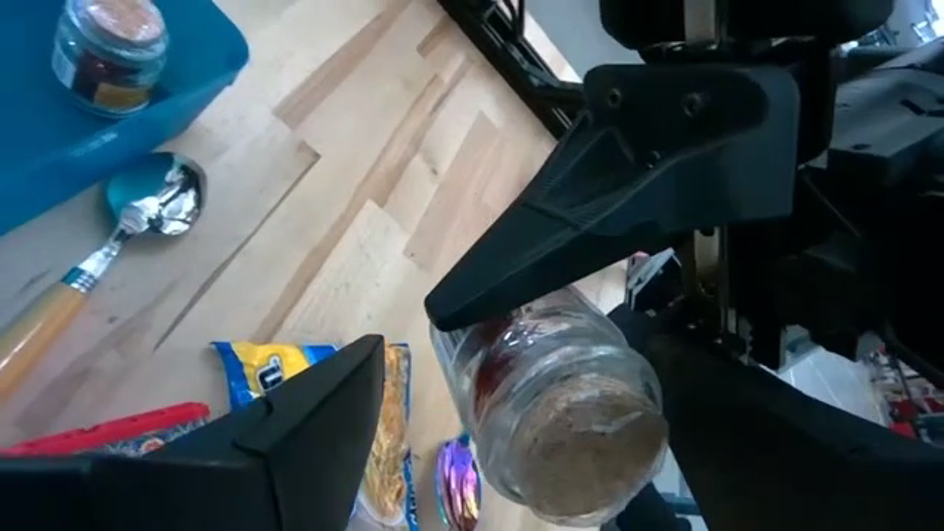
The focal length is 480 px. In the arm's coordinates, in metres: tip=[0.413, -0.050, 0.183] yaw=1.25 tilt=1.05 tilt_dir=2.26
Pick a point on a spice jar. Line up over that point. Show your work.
Spice jar: pixel (555, 391)
Where the gripper would land: (520, 353)
Offset right in the image ≈ -0.012 m (measured in the arm's xy plane; from this camera angle, the point appears right of the landing spot)
Offset up in the image ≈ -0.014 m
Image right, in the arm's axes = (cos(yaw), sin(yaw)) = (cos(1.25), sin(1.25)) = (0.315, 0.949)
Image up, in the arm's axes = (-sin(yaw), cos(yaw)) = (-0.949, 0.315)
Move = offset right * image right + offset up * image up = -0.012 * (0.315, 0.949) + (-0.014) * (-0.949, 0.315) = (0.010, -0.016) m
New position = tip + move = (0.413, -0.050) + (0.010, -0.016) = (0.423, -0.066) m
Length of the move = sqrt(0.010^2 + (-0.016)^2) = 0.019 m
Lined up before moving (within 0.02 m)? 0.019 < 0.02, so yes
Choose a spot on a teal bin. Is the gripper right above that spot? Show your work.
Teal bin: pixel (47, 171)
Where the gripper would land: (520, 353)
Offset right in the image ≈ -0.102 m
Offset up in the image ≈ 0.082 m
Image right, in the arm's axes = (cos(yaw), sin(yaw)) = (cos(1.25), sin(1.25)) = (0.315, 0.949)
Image up, in the arm's axes = (-sin(yaw), cos(yaw)) = (-0.949, 0.315)
Move = offset right * image right + offset up * image up = -0.102 * (0.315, 0.949) + 0.082 * (-0.949, 0.315) = (-0.110, -0.071) m
New position = tip + move = (0.413, -0.050) + (-0.110, -0.071) = (0.303, -0.121) m
Length of the move = sqrt((-0.110)^2 + (-0.071)^2) = 0.131 m
Lined up (within 0.02 m)? 0.131 >= 0.02, so no
